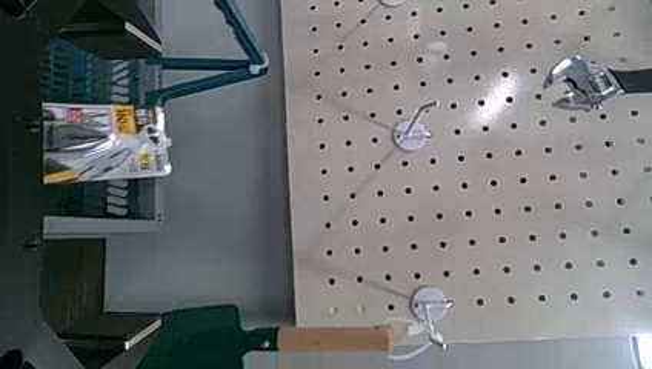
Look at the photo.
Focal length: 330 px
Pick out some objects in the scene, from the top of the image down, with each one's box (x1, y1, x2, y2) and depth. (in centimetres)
1. white pegboard: [281, 0, 652, 341], 35.2 cm
2. teal plastic basket: [40, 40, 140, 218], 33.0 cm
3. packaged pliers set: [43, 103, 171, 184], 26.8 cm
4. white wall hook: [394, 120, 432, 152], 35.2 cm
5. white wall hook: [411, 288, 454, 349], 32.4 cm

